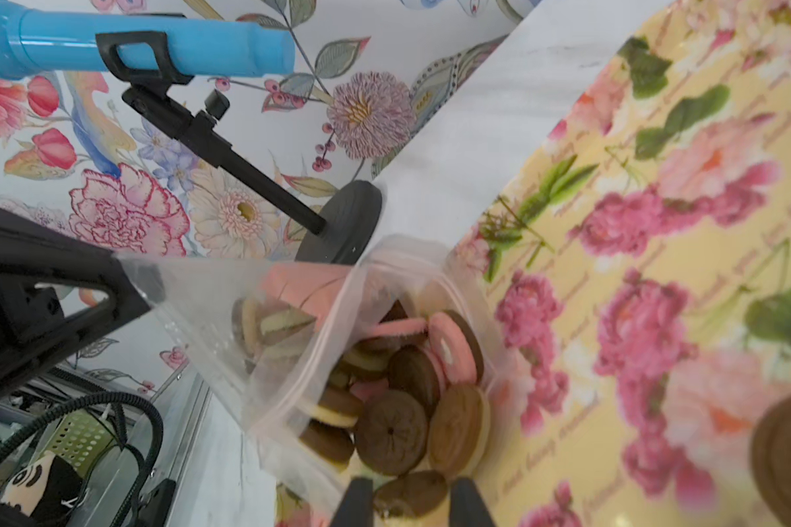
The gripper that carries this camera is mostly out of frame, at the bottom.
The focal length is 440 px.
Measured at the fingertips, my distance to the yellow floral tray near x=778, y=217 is 12 centimeters.
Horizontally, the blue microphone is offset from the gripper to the left.
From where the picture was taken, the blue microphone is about 28 centimeters away.
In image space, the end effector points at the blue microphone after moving up.
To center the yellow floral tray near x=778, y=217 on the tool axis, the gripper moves 10 centimeters right and 4 centimeters up.
